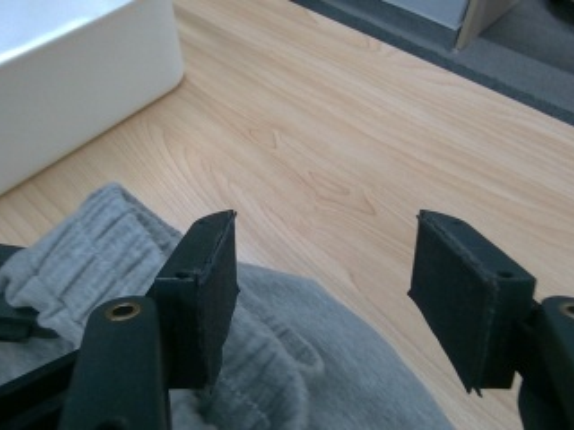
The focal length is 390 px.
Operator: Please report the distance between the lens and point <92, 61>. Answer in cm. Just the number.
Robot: 28.5
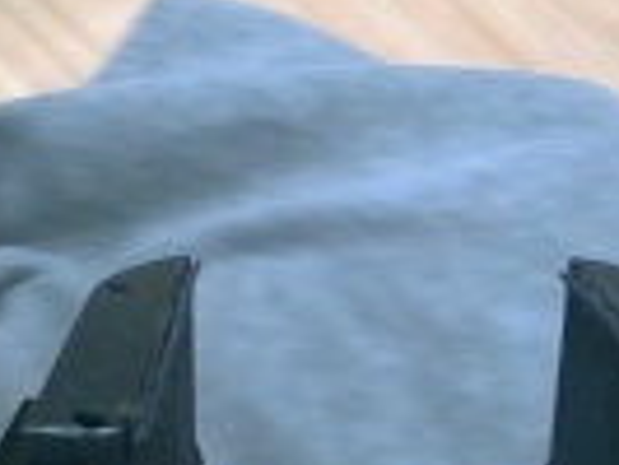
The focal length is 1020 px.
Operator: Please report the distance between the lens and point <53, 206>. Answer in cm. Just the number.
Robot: 21.9
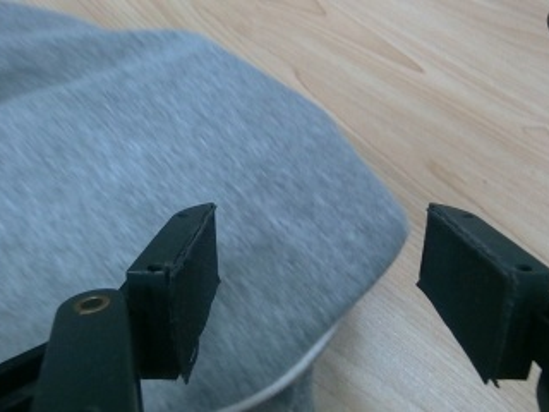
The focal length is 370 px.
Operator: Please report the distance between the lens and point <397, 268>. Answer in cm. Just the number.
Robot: 16.7
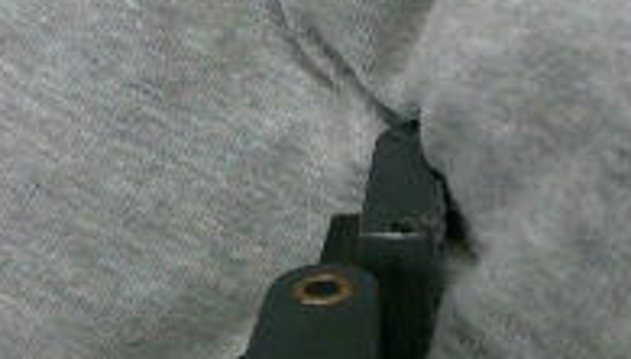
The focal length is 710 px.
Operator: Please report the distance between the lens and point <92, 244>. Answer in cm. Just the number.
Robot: 12.1
